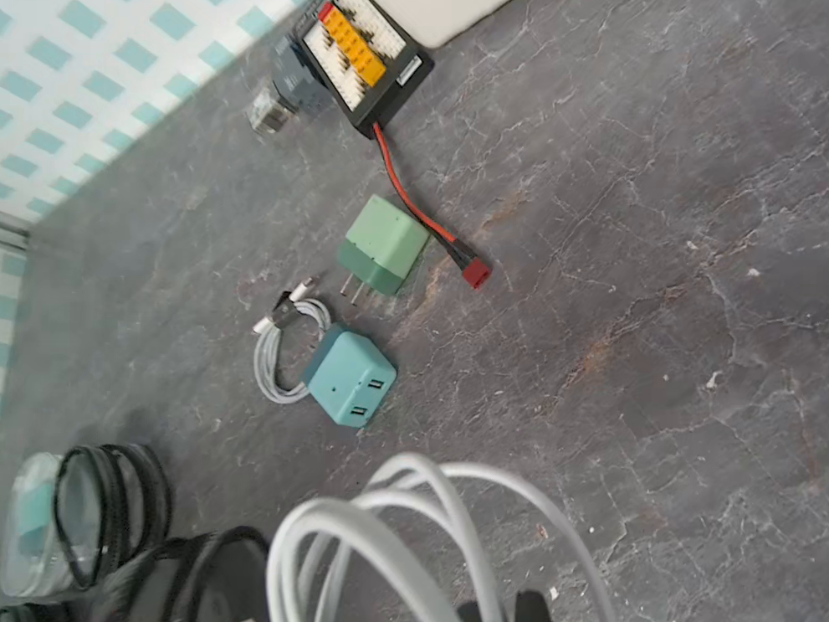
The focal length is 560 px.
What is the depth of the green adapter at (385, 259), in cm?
34.5
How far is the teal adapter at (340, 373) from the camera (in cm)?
33.5
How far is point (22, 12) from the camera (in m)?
0.52
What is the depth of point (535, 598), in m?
0.09
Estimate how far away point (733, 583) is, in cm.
22.0
